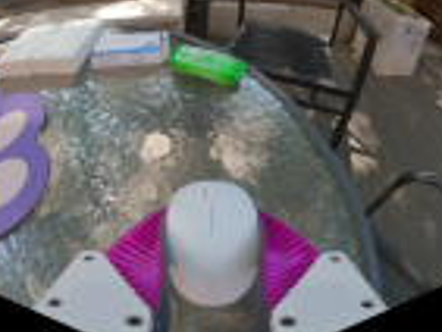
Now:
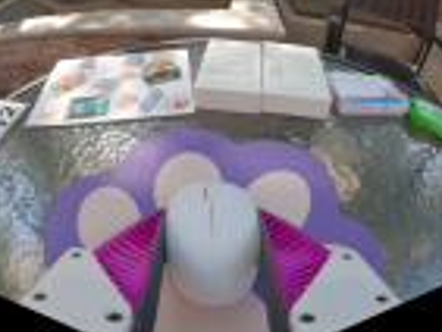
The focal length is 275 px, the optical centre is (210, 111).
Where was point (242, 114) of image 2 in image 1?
[21, 77]
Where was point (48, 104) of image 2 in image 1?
out of view
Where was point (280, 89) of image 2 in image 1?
[41, 55]
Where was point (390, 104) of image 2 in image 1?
[142, 54]
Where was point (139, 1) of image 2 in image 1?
[76, 0]
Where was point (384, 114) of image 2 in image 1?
[139, 64]
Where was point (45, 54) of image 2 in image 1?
out of view
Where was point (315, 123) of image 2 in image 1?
[65, 78]
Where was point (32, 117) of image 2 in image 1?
out of view
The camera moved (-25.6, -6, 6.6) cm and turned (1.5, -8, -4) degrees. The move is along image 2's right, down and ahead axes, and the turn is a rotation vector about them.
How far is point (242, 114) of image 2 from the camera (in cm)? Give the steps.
In image 1: (21, 77)
Lens distortion: too large to triangulate
Estimated depth ≈ 29.5 cm
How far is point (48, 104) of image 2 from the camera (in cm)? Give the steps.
In image 1: out of view, so can't triangulate
Estimated depth ≈ 30.8 cm
